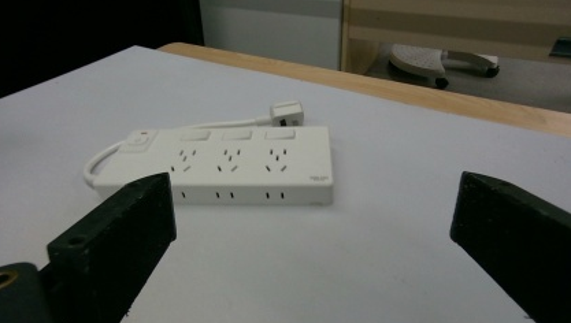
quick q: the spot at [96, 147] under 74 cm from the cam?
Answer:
yes
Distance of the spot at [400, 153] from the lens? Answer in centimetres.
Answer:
approx. 30.3 cm
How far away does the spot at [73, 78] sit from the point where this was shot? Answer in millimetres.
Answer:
approx. 515 mm
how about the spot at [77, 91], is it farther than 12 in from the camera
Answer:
yes
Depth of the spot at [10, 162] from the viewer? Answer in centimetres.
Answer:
approx. 33.6 cm
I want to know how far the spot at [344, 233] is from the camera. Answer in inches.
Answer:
approx. 9.2 in
